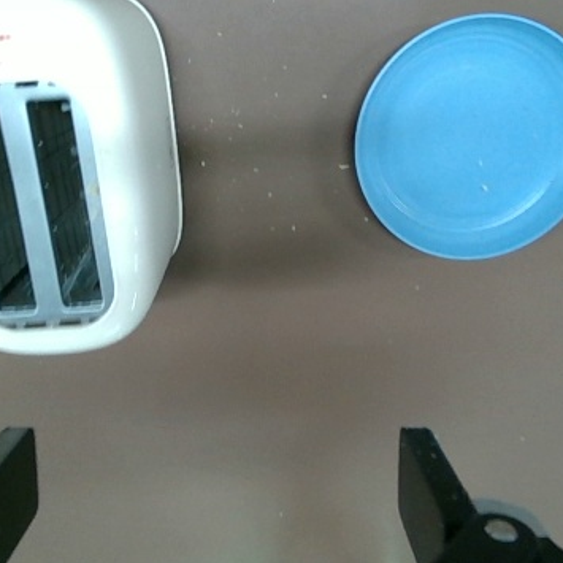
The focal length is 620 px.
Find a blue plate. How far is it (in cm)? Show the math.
Position in the image: (481, 122)
Edge pixels: (478, 15), (478, 257)
Apparent size = 257 - 15 = 242 px
True size ≈ 19.8 cm
Depth = focal length × true size / apparent size = 620 × 19.8 / 242 = 50.7 cm
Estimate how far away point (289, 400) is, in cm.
58.6
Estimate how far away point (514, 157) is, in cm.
51.2
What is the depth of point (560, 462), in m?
0.609
